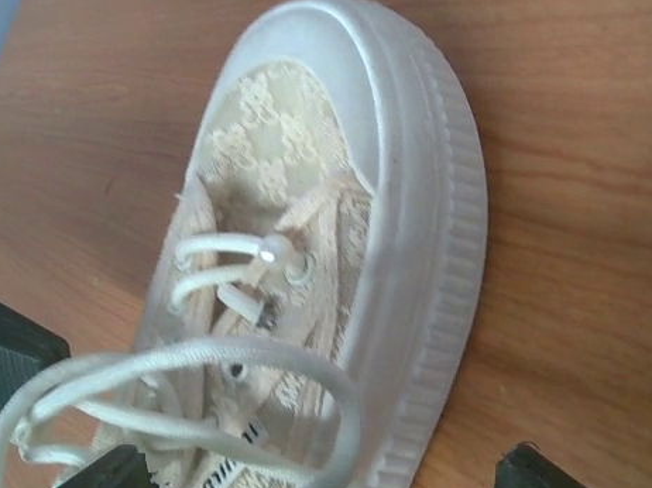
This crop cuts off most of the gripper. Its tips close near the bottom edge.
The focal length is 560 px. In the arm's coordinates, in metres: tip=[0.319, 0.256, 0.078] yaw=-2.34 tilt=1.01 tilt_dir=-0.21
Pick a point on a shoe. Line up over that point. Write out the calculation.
Shoe: at (281, 389)
Where the gripper would land: (490, 477)
Error right in the image: about -0.029 m
Error up in the image: about 0.020 m
Image right, in the arm's axes = (cos(yaw), sin(yaw)) = (cos(-2.34), sin(-2.34)) = (-0.696, -0.718)
Image up, in the arm's axes = (-sin(yaw), cos(yaw)) = (0.718, -0.696)
Move = error right * image right + error up * image up = -0.029 * (-0.696, -0.718) + 0.020 * (0.718, -0.696) = (0.035, 0.007) m
Goal = tip + move = (0.319, 0.256) + (0.035, 0.007) = (0.354, 0.263) m
Distance to move = sqrt(0.035^2 + 0.007^2) = 0.036 m
Lined up before the move (within 0.02 m)? 0.036 >= 0.02, so no
